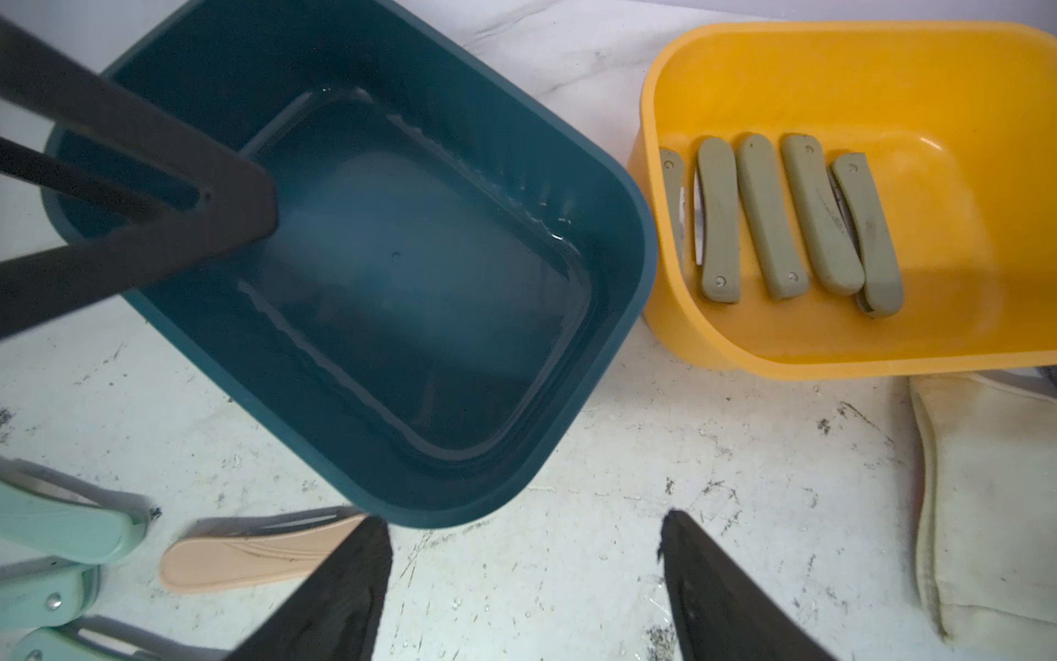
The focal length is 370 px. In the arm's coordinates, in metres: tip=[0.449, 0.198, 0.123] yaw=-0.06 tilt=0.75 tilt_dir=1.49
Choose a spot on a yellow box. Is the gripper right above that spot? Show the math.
Yellow box: at (944, 86)
Going straight down, the gripper lands at: (519, 488)
Gap right in the image ≈ 0.247 m
Gap up in the image ≈ 0.210 m
Image right, in the arm's axes = (cos(yaw), sin(yaw)) = (cos(-0.06), sin(-0.06)) = (0.998, -0.060)
Image up, in the arm's axes = (-sin(yaw), cos(yaw)) = (0.060, 0.998)
Move = gap right · image right + gap up · image up = 0.247 · (0.998, -0.060) + 0.210 · (0.060, 0.998) = (0.259, 0.195) m
Target = tip + move = (0.449, 0.198) + (0.259, 0.195) = (0.708, 0.393) m
Length of the move = √(0.259² + 0.195²) = 0.324 m
Lined up (within 0.02 m)? 0.324 ≥ 0.02, so no
